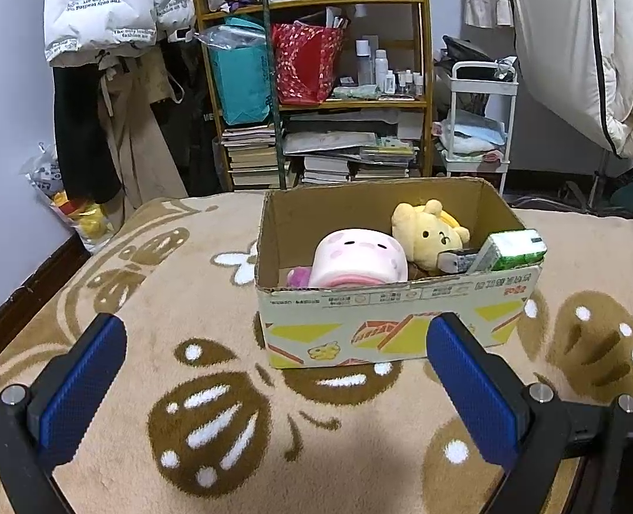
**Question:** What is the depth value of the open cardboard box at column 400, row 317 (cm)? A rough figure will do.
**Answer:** Approx. 28 centimeters

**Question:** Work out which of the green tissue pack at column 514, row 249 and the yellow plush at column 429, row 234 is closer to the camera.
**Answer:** The green tissue pack

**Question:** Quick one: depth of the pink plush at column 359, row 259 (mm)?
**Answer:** Approx. 266 millimeters

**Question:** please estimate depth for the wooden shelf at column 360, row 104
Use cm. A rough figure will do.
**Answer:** Approx. 101 centimeters

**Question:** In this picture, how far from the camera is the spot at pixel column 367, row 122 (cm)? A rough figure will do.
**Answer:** Approx. 112 centimeters

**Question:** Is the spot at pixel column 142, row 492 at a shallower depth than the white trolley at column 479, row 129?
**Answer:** Yes

